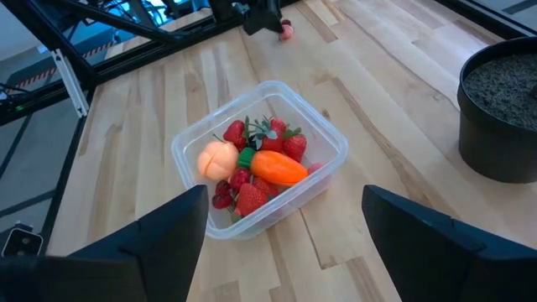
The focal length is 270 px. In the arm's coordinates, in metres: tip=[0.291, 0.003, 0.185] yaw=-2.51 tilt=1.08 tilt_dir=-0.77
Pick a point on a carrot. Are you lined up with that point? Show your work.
Carrot: pixel (271, 164)
Where the gripper would land if lowered straight down: (341, 299)
Offset right in the picture ≈ -0.054 m
Offset up in the picture ≈ 0.138 m
Picture right, in the arm's axes = (cos(yaw), sin(yaw)) = (cos(-2.51), sin(-2.51)) = (-0.807, -0.590)
Picture up, in the arm's axes = (-sin(yaw), cos(yaw)) = (0.590, -0.807)
Move = offset right · picture right + offset up · picture up = -0.054 · (-0.807, -0.590) + 0.138 · (0.590, -0.807) = (0.125, -0.080) m
Target = tip + move = (0.291, 0.003) + (0.125, -0.080) = (0.416, -0.077) m
Length of the move = √(0.125² + (-0.080)²) = 0.148 m
Lined up (within 0.02 m)? 0.148 ≥ 0.02, so no
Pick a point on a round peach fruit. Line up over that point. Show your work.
Round peach fruit: pixel (219, 155)
Where the gripper would land if lowered straight down: (341, 299)
Offset right in the picture ≈ -0.119 m
Offset up in the picture ≈ 0.159 m
Picture right, in the arm's axes = (cos(yaw), sin(yaw)) = (cos(-2.51), sin(-2.51)) = (-0.807, -0.590)
Picture up, in the arm's axes = (-sin(yaw), cos(yaw)) = (0.590, -0.807)
Move = offset right · picture right + offset up · picture up = -0.119 · (-0.807, -0.590) + 0.159 · (0.590, -0.807) = (0.190, -0.058) m
Target = tip + move = (0.291, 0.003) + (0.190, -0.058) = (0.481, -0.055) m
Length of the move = √(0.190² + (-0.058)²) = 0.199 m
Lined up before moving (within 0.02 m)? 0.199 ≥ 0.02, so no
